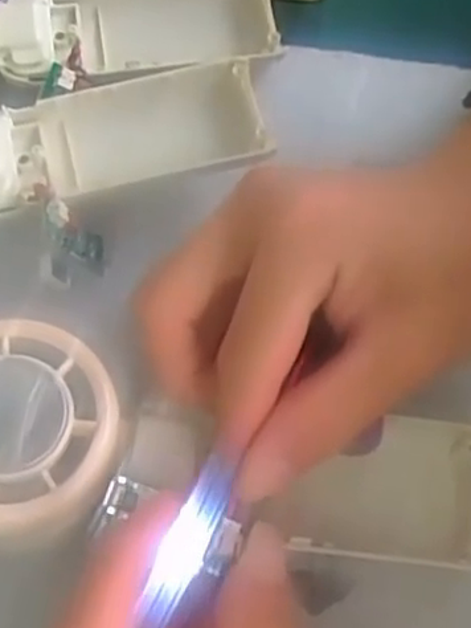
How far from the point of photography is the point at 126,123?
0.28 m

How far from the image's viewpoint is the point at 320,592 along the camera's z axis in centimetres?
25.9

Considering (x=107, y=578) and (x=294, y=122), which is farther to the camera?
(x=294, y=122)

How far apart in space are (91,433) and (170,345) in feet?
0.11

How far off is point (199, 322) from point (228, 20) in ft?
0.49

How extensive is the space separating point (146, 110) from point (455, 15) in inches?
5.69

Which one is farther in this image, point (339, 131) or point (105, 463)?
point (339, 131)

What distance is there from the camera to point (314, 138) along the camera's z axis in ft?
0.99

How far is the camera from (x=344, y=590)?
25.8cm

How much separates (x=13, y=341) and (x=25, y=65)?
120 mm

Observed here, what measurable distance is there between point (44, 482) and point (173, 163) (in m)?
0.13

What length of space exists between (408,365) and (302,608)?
0.287 ft

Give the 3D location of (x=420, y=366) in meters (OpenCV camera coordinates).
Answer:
(0.047, 0.013, 0.223)

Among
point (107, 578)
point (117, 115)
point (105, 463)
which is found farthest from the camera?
point (117, 115)

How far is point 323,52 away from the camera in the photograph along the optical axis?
321mm

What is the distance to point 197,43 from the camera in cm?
32.1

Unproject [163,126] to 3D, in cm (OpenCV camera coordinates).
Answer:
(-2.5, -6.5, 28.7)

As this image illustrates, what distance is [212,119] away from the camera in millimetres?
287

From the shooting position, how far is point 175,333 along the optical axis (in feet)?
0.75

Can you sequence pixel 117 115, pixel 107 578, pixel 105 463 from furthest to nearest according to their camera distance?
pixel 117 115 → pixel 105 463 → pixel 107 578

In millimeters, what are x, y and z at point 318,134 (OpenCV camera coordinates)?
(30, -65, 303)

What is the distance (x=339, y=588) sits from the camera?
0.26m
